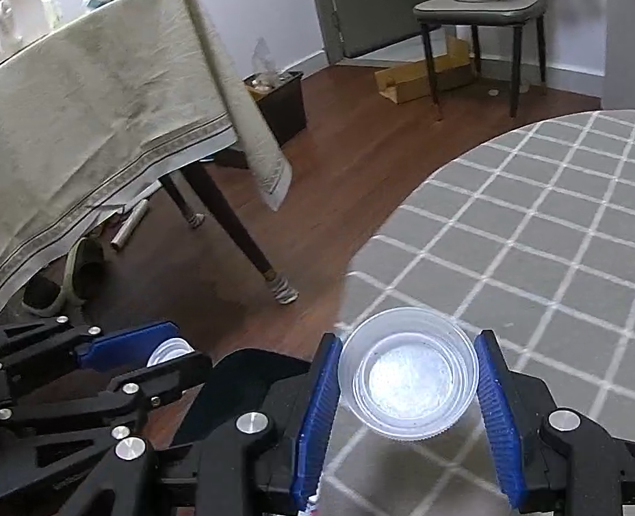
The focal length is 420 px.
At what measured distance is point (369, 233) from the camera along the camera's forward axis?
1.085 metres

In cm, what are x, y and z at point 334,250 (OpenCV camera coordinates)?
(4.3, -2.0, 107.9)

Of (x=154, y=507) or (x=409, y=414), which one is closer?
(x=154, y=507)

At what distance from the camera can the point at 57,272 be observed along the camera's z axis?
137.9cm

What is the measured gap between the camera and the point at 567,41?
1.269m

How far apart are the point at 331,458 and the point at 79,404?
0.358 ft

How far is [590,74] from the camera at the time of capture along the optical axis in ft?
4.181

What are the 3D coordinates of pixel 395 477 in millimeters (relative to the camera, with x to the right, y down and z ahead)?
(27, 88, 151)

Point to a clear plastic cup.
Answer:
(409, 381)

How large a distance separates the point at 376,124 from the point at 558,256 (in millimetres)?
1429

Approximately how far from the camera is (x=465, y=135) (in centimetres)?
131.5

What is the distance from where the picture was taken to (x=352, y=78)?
2.036 meters

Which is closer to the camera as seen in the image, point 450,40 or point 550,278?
point 550,278

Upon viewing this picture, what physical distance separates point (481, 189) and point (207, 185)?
61.7 cm

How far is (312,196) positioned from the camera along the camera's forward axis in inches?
50.63

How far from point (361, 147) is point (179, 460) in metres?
1.435

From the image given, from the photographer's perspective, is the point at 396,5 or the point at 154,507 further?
the point at 396,5

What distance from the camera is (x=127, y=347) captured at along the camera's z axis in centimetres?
20.7
